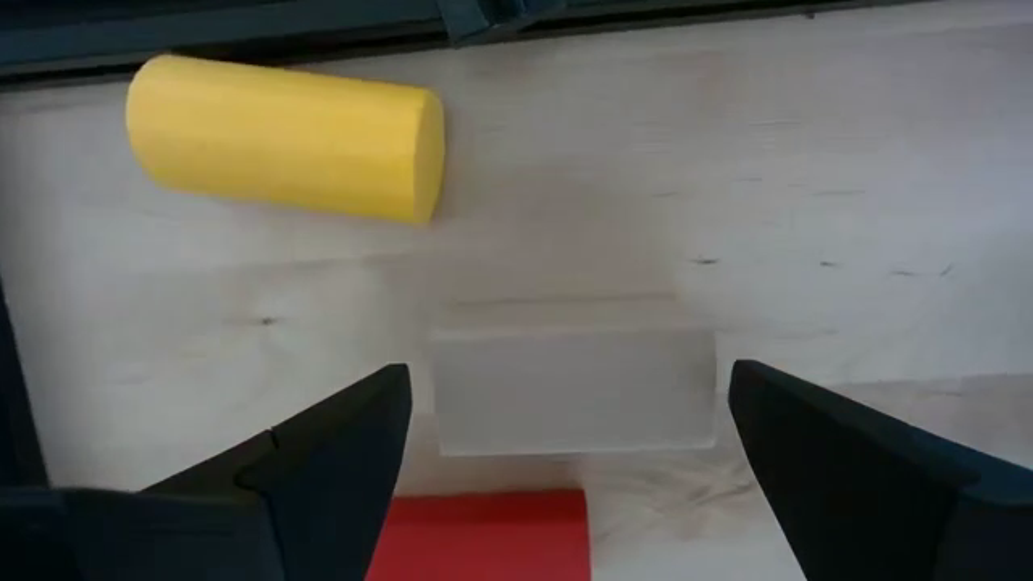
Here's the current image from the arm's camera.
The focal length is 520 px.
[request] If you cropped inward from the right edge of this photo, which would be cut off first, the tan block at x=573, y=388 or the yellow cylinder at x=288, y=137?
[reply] The tan block.
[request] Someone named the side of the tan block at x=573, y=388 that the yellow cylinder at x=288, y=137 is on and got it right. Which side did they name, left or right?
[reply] Left.
